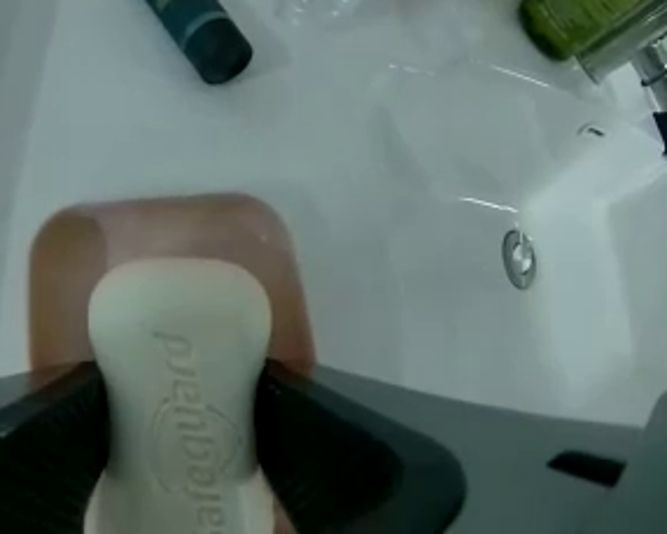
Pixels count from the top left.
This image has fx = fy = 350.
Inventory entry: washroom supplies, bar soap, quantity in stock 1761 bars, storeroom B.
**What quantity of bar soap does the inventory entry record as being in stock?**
1761 bars

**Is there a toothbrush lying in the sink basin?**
No, there is no toothbrush in the basin.

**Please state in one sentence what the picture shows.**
The picture shows a gripper with dark fingers at a white bar of soap over a pinkish soap dish, beside a white sink basin.

**Let me know the depth of the point at [250, 420]. (Unit: centimeters) No need to be exact. Reply in plain English.**
The point at [250, 420] appears at a camera distance of 10 cm.

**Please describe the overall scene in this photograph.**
The photograph looks down on a white sink with a metal drain on the right. In the lower left, two dark gripper fingers are on either side of a pale bar of soap, with a translucent pinkish dish beneath it. A dark, cylindrical container lies near the top, and a green container is partly visible in the upper right corner.

